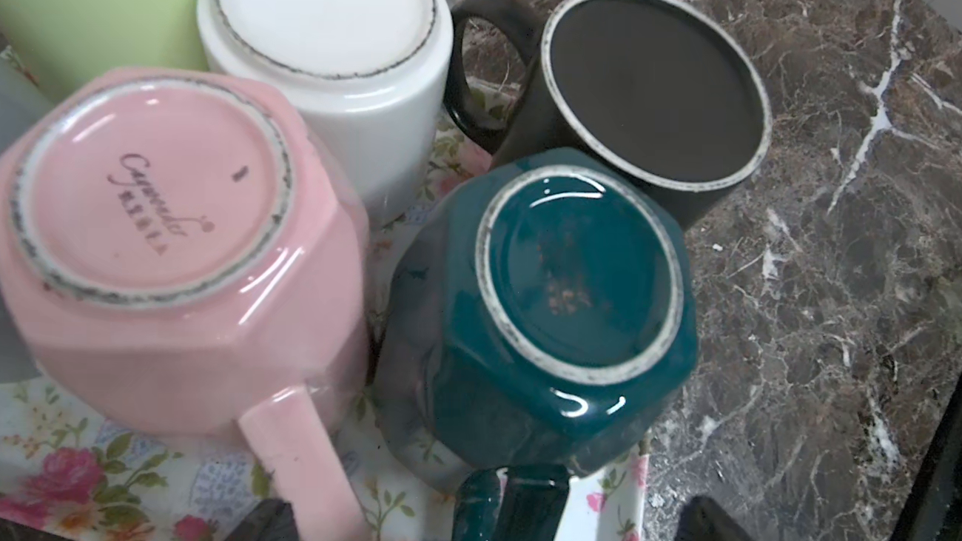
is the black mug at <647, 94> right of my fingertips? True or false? true
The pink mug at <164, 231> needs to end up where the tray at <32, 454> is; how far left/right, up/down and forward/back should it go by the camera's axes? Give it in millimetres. left by 91 mm, down by 67 mm and forward by 73 mm
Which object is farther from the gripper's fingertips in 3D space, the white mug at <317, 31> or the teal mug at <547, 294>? the white mug
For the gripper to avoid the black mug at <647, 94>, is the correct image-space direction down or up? down
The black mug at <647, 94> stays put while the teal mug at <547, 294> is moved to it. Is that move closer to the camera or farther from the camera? farther
